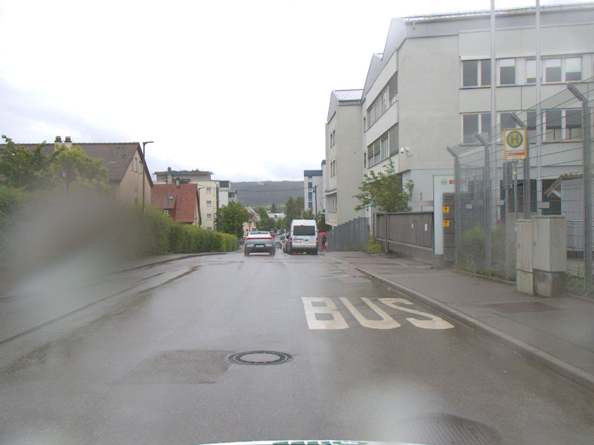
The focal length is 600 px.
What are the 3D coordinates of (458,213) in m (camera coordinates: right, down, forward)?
(4.81, -0.27, 17.90)

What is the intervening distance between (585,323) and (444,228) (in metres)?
12.8

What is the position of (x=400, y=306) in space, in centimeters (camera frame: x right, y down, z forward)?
(198, 153, 1151)

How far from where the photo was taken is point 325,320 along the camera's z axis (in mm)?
9795

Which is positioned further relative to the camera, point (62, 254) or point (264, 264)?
point (264, 264)

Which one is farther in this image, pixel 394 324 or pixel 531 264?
pixel 531 264

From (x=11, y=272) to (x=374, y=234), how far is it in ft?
84.7

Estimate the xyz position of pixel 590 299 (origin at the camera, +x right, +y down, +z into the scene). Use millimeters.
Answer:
(4945, 1236, 10186)

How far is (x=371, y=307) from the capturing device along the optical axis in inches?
448

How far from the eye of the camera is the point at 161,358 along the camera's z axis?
7.05 m

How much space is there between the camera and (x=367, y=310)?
11.0 meters

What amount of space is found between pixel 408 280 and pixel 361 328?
24.5ft

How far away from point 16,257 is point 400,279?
11.0 meters

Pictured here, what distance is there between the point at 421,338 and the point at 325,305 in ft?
11.2

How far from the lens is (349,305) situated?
459 inches

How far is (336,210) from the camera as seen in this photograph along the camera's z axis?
7003cm

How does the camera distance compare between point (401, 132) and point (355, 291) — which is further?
point (401, 132)

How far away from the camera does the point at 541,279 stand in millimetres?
11349

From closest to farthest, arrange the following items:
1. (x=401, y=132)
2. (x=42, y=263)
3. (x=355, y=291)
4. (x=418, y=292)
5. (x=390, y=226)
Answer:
(x=418, y=292), (x=355, y=291), (x=42, y=263), (x=390, y=226), (x=401, y=132)

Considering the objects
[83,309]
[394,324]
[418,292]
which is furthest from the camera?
[418,292]

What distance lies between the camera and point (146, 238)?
3306cm

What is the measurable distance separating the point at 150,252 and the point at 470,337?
96.7ft

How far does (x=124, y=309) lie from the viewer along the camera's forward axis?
36.5ft
